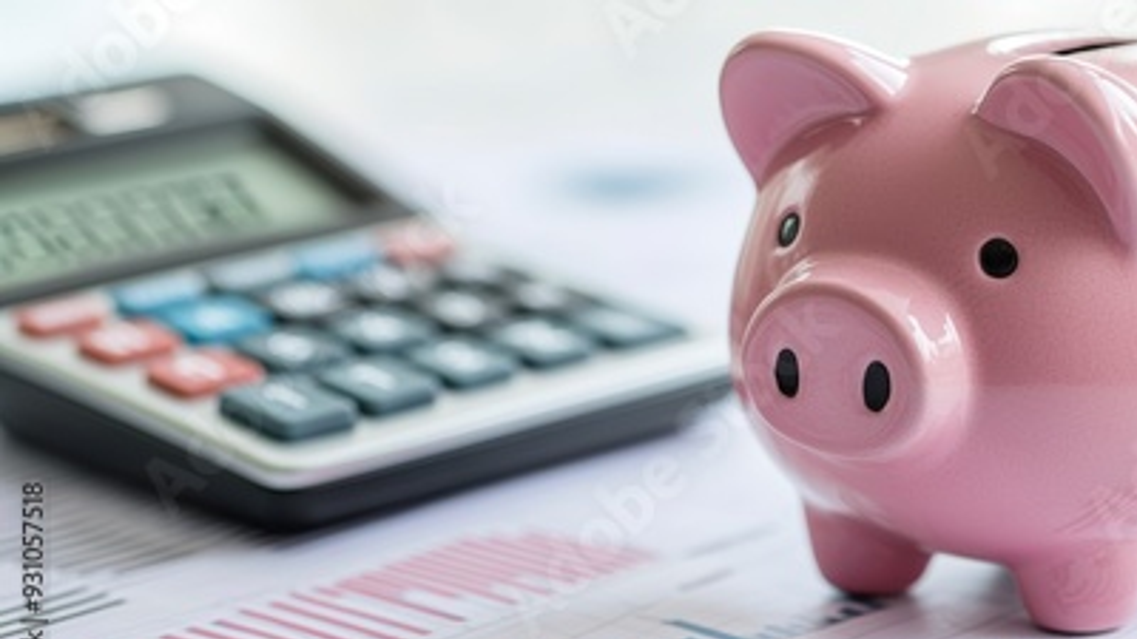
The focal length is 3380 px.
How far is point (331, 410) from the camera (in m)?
0.74
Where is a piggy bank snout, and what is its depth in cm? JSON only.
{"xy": [854, 367], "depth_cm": 62.5}
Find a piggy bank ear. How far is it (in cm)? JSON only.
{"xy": [1098, 140], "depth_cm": 61.3}
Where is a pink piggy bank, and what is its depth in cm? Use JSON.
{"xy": [1041, 308], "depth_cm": 62.2}
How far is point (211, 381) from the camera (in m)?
0.77
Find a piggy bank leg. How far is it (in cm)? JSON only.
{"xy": [1084, 586], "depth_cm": 65.7}
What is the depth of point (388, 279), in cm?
84.2
